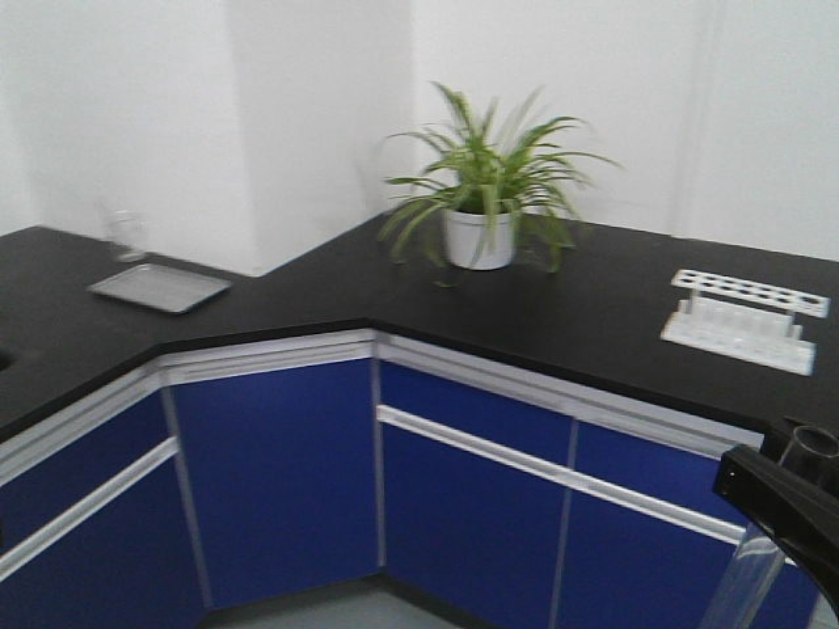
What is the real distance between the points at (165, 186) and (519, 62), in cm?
89.8
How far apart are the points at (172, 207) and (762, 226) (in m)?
1.316
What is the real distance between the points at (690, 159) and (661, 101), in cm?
14.9
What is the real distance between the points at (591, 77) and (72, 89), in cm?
117.3
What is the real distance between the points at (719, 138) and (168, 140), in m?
1.198
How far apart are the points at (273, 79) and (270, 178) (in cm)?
19.2
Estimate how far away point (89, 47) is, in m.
1.320
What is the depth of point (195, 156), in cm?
130.6
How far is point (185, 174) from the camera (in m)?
1.340
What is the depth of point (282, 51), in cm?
127.3
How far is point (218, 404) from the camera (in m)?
1.212
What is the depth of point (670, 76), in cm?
145.4
